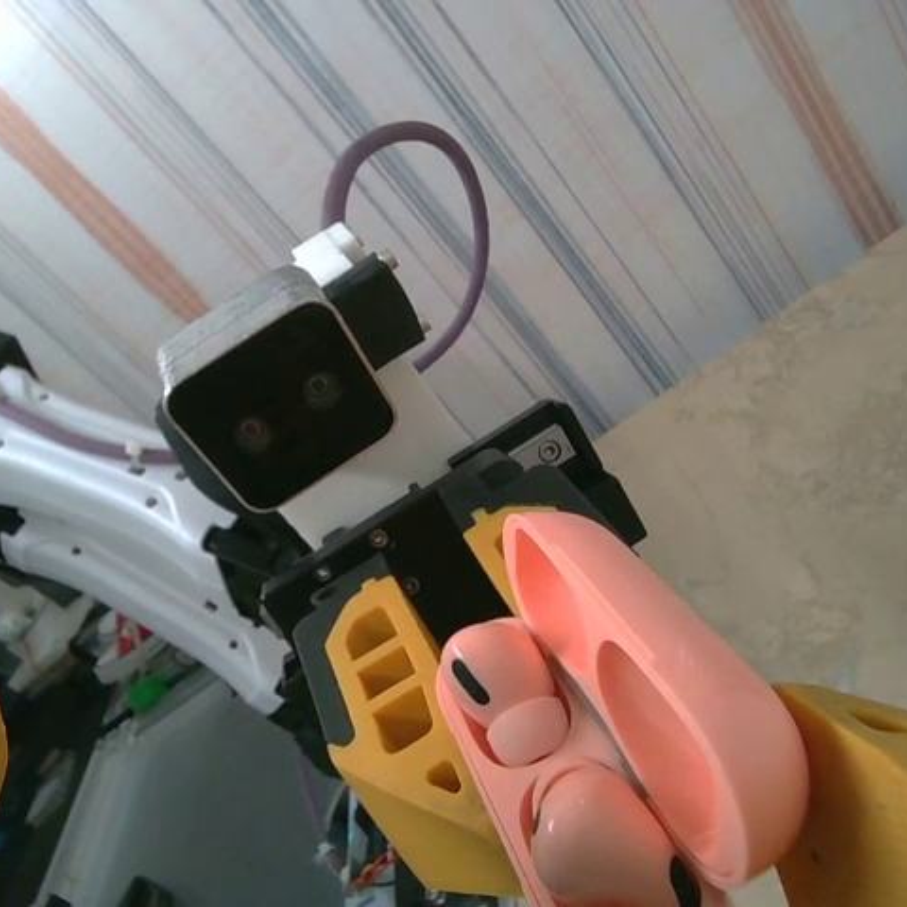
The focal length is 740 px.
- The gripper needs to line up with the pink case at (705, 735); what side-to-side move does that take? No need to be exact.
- right by 3 cm
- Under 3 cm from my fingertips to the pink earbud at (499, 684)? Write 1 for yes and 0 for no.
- 1
